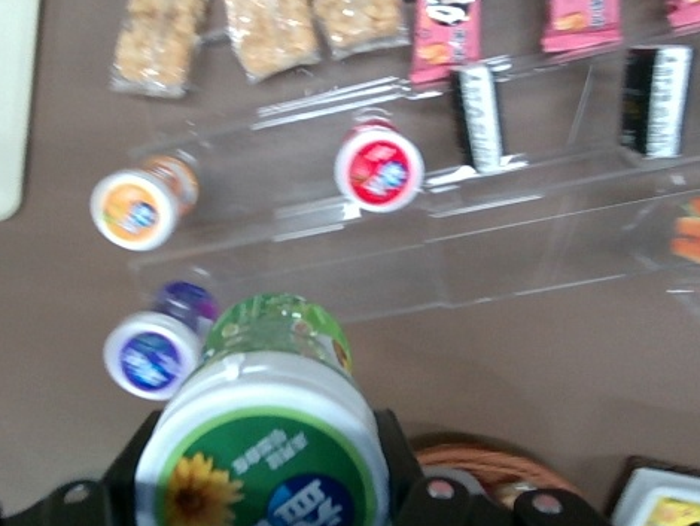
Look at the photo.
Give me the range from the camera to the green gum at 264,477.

12.2 centimeters

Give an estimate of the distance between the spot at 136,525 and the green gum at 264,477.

2.7 centimeters

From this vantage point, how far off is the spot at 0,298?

60.0 centimeters

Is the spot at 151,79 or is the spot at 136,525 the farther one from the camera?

the spot at 151,79

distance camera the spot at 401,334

60.8 centimeters

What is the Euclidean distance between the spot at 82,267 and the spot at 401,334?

34.2 centimeters

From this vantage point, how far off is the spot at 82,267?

58.7 centimeters

